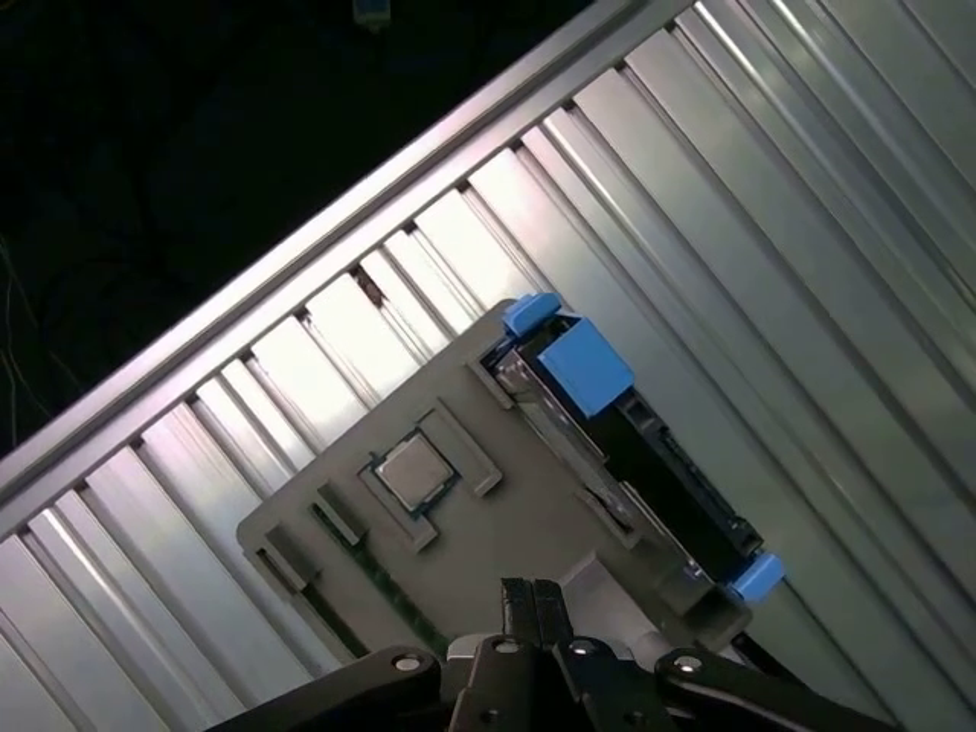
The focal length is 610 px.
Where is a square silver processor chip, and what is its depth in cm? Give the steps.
Pixel: (412, 471)
Endpoints: (393, 448), (434, 494)
Size in pixels = sqrt((434 - 393)**2 + (494 - 448)**2) = 62 px
Real size ~ 3.3 cm
Distance from the camera = focal length * real size / size in pixels = 610 * 3.3 / 62 = 32.5 cm
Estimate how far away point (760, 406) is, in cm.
35.4
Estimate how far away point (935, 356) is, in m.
0.358
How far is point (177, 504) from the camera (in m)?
0.343
